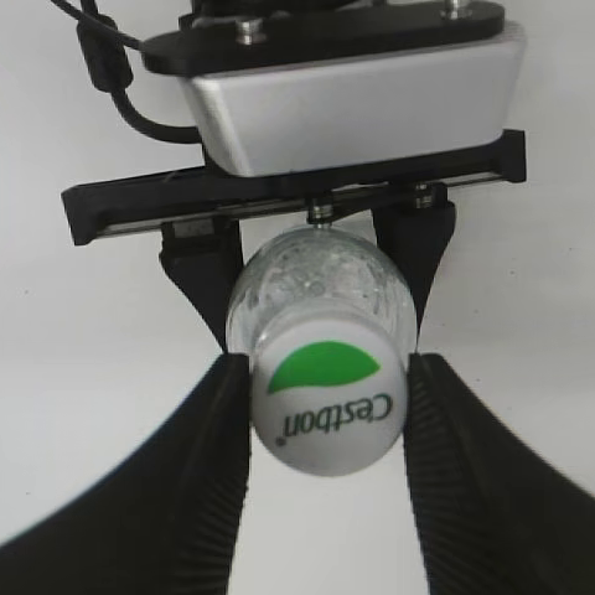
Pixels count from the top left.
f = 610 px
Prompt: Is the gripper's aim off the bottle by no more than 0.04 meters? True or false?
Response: True.

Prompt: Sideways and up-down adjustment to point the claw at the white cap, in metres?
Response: 0.000 meters to the left, 0.008 meters up.

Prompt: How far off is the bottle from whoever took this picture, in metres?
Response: 0.115 meters.

